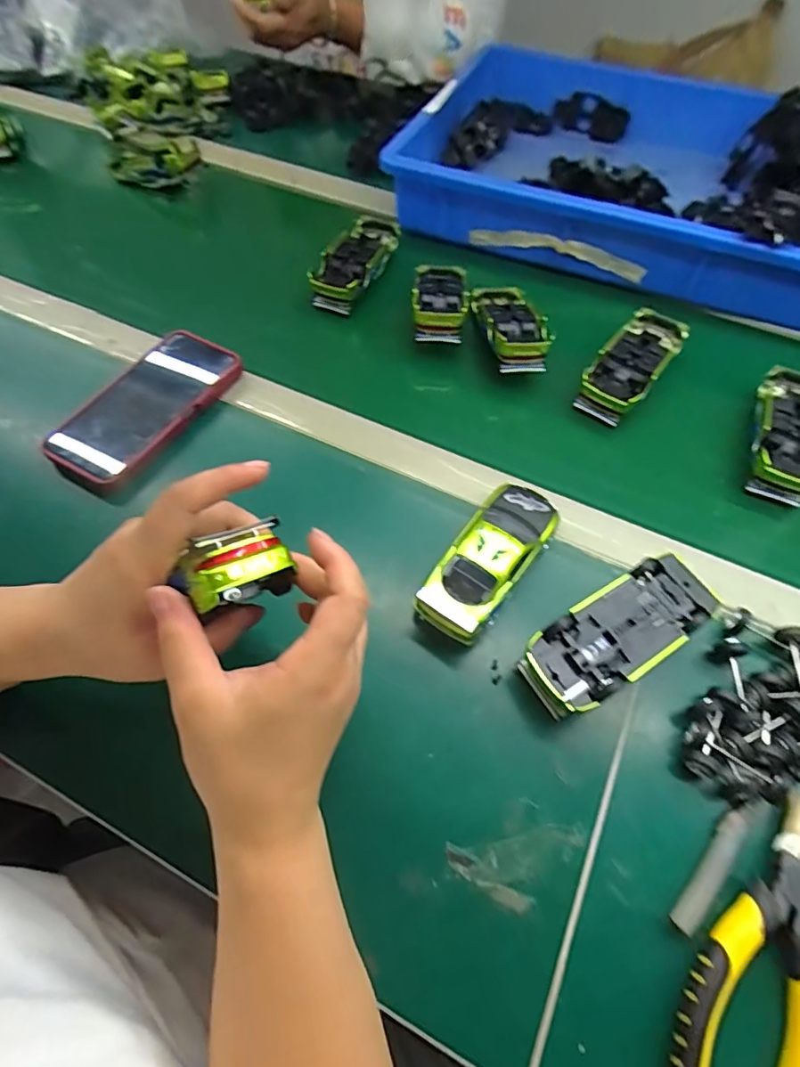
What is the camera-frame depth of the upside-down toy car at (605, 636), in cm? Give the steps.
Edge pixels: (536, 696), (695, 576)
Actual size across the line of sight ≈ 12.9 cm
Apparent size = √((695 - 536)² + (696 - 576)²) = 199 px
Focal length ≈ 520 px
Distance = focal length · actual size / apparent size = 520 · 12.9 / 199 = 33.7 cm
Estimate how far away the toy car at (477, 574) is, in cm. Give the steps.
Edge pixels: (537, 492), (435, 629)
Actual size across the line of sight ≈ 12.0 cm
Apparent size = √((537 - 435)² + (629 - 492)²) = 171 px
Distance = focal length · actual size / apparent size = 520 · 12.0 / 171 = 36.5 cm
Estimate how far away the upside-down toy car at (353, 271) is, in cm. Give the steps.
Edge pixels: (388, 219), (317, 308)
Actual size across the line of sight ≈ 12.1 cm
Apparent size = √((388 - 317)² + (308 - 219)²) = 114 px
Distance = focal length · actual size / apparent size = 520 · 12.1 / 114 = 55.2 cm
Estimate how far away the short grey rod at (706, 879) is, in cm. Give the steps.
Edge pixels: (748, 805), (680, 932)
Actual size across the line of sight ≈ 7.9 cm
Apparent size = √((748 - 680)² + (932 - 805)²) = 144 px
Distance = focal length · actual size / apparent size = 520 · 7.9 / 144 = 28.5 cm
